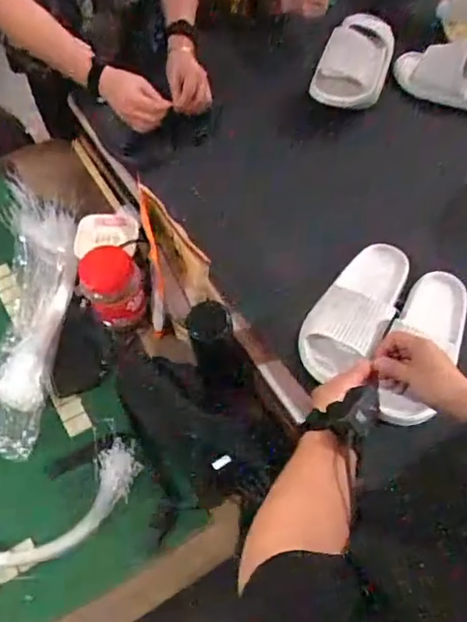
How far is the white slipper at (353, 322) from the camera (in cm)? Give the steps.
Opposite edges: (403, 252), (308, 373)
True size parallel to the image plane ≈ 22.9 cm
Size in the image = √((403 − 308)² + (373 − 252)²) = 154 px
Focal length ≈ 560 px
Distance = focal length × true size / size in the image = 560 × 22.9 / 154 = 83.3 cm
